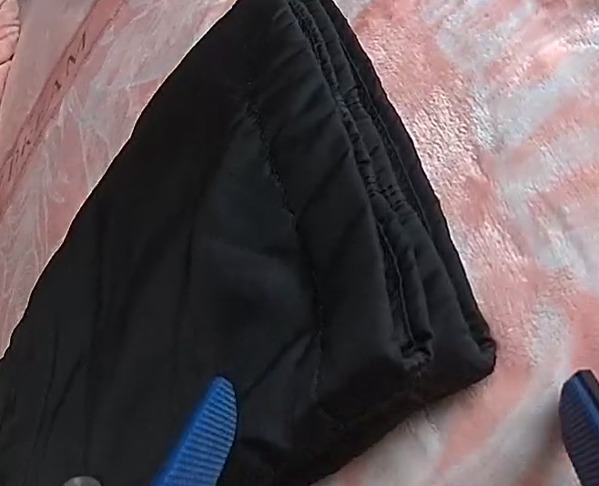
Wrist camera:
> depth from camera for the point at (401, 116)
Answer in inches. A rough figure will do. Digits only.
7
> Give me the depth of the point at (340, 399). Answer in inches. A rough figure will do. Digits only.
5
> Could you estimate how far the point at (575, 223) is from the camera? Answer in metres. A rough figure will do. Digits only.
0.12
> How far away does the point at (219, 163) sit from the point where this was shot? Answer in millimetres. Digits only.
206
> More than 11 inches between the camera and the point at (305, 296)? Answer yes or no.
no
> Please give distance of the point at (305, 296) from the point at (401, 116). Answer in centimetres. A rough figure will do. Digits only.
7
